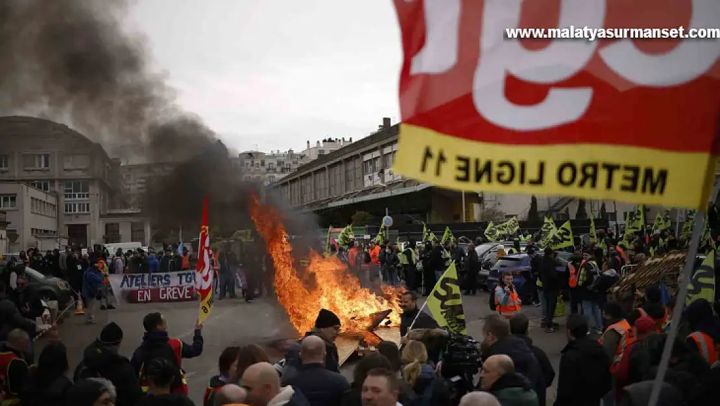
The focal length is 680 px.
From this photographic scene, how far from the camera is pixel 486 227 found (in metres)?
34.5

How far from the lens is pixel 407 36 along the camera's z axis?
3352mm

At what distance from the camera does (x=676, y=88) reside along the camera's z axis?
2986 millimetres

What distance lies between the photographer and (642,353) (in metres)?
5.66

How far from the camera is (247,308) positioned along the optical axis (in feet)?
66.7

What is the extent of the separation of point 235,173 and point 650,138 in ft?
72.1

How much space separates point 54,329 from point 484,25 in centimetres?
603

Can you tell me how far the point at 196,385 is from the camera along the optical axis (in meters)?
10.6

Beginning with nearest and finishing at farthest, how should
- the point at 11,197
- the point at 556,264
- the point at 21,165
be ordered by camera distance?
the point at 556,264, the point at 21,165, the point at 11,197

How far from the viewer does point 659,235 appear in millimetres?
19812

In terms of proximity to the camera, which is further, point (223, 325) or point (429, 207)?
point (429, 207)

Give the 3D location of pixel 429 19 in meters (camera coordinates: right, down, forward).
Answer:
(0.33, -0.88, 3.29)

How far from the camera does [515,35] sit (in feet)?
10.4

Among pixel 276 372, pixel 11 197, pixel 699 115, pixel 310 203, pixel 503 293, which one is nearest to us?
pixel 699 115

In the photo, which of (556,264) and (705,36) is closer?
(705,36)

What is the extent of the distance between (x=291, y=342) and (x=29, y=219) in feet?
138

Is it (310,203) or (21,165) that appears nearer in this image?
(21,165)

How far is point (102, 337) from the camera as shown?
5820mm

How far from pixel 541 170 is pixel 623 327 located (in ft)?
13.2

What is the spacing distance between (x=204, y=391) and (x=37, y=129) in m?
11.7

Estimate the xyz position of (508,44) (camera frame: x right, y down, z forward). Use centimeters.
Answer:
(69, -73, 316)

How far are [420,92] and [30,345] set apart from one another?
634 cm

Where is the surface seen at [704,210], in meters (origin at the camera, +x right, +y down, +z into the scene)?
(1.46, 0.03, 2.88)
